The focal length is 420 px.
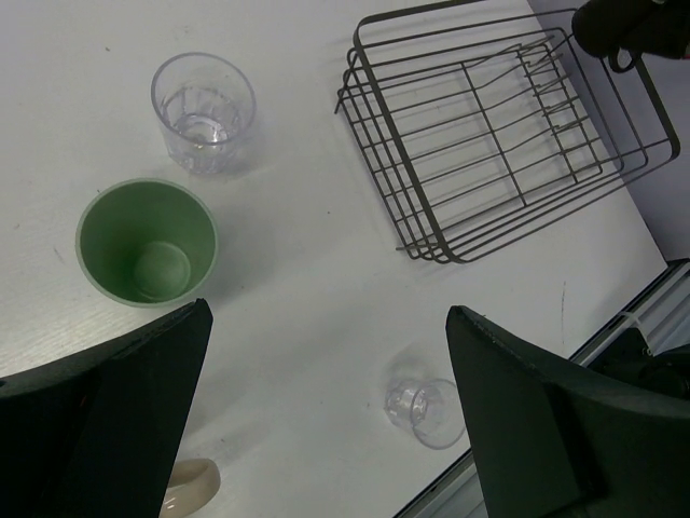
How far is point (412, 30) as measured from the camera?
1.829ft

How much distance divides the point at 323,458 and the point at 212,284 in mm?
204

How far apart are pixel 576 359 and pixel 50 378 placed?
24.19 inches

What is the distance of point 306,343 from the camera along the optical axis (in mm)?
432

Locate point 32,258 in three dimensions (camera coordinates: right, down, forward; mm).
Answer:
(-267, -3, 359)

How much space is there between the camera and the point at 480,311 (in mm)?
517

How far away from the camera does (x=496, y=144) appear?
575mm

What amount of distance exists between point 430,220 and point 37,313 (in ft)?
1.155

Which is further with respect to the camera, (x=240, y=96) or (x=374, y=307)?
(x=374, y=307)

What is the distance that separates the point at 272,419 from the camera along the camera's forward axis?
0.407m

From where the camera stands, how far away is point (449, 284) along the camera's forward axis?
1.666ft

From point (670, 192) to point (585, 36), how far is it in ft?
1.039

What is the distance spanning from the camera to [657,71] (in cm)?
60.3

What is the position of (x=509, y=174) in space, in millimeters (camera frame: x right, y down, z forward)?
(226, -119, 572)

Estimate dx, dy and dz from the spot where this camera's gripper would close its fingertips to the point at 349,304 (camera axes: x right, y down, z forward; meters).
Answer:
(0.013, 0.029, 0.308)

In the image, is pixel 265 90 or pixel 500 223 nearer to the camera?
pixel 265 90

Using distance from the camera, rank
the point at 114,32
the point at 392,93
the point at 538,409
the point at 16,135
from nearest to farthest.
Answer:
the point at 538,409 < the point at 16,135 < the point at 114,32 < the point at 392,93

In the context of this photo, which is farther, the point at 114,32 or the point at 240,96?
the point at 114,32

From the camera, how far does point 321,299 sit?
0.447 metres

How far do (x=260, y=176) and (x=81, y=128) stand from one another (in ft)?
0.560

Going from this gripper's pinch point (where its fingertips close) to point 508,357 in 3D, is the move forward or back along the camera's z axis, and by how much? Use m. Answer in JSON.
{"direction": "back", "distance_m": 0.054}

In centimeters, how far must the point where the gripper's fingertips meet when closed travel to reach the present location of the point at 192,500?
20.2

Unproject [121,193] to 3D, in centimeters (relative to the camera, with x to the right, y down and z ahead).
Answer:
(-15.1, -4.6, 28.5)

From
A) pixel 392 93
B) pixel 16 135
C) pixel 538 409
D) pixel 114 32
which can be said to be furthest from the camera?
pixel 392 93

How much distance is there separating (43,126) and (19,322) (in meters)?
0.176

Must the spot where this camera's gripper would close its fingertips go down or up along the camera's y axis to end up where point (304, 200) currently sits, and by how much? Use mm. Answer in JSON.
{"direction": "up", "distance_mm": 85}

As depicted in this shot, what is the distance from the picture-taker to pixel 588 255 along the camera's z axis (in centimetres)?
60.3
